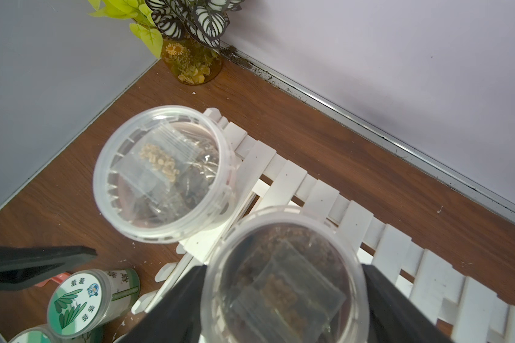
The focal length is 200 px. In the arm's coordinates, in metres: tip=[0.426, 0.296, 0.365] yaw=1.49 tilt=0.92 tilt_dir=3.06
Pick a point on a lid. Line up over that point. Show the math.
Lid: at (284, 290)
Where the gripper would land: (287, 280)
Gap right in the image: about -0.002 m
Gap up in the image: about -0.003 m
Image right, in the arm's axes = (cos(yaw), sin(yaw)) = (cos(1.49), sin(1.49)) = (0.081, 0.997)
Image up, in the arm's axes = (-sin(yaw), cos(yaw)) = (-0.997, 0.081)
Move = gap right * image right + gap up * image up = -0.002 * (0.081, 0.997) + (-0.003) * (-0.997, 0.081) = (0.003, -0.002) m
Target = tip + move = (0.426, 0.296) + (0.003, -0.002) = (0.429, 0.294) m
Length of the move = sqrt(0.003^2 + (-0.002)^2) = 0.004 m
Lined up already (within 0.02 m)? 0.004 < 0.02, so yes
